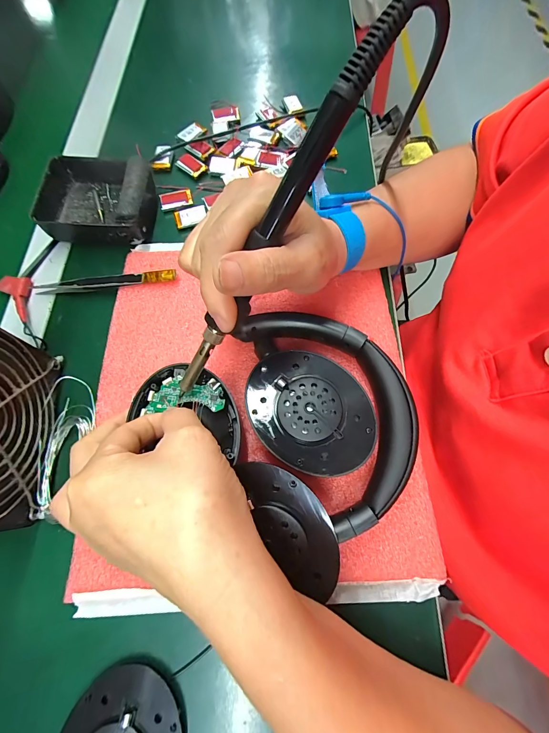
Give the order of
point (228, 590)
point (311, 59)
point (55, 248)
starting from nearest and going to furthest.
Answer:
point (228, 590), point (55, 248), point (311, 59)

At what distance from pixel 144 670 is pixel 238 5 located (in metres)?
0.958

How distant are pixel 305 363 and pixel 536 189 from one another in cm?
17.9

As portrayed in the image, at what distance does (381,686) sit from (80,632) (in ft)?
0.579

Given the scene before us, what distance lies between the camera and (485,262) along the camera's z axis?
8.33 inches

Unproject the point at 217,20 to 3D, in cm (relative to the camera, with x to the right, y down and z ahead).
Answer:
(-11.0, -66.3, 59.5)

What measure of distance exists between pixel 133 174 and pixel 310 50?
0.671 m

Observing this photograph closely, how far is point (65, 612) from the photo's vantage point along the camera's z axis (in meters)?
0.195

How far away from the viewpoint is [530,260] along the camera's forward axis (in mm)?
179

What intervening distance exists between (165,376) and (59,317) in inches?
5.14

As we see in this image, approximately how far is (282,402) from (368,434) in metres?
0.058

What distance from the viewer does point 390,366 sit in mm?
212

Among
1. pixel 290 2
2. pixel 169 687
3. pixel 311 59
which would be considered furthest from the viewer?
pixel 311 59

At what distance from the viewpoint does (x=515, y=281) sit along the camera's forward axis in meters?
0.185

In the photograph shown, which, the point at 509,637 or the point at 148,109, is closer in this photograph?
the point at 509,637

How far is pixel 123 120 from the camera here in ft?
2.605

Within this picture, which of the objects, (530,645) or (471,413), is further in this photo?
(471,413)

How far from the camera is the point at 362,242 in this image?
218mm

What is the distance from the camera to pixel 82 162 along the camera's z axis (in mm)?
296

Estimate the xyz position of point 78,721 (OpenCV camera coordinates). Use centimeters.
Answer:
(-10.8, 19.6, 17.1)

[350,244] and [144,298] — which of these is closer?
[350,244]

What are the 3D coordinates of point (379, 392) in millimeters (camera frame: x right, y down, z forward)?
(72, 18, 212)

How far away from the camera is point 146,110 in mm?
775
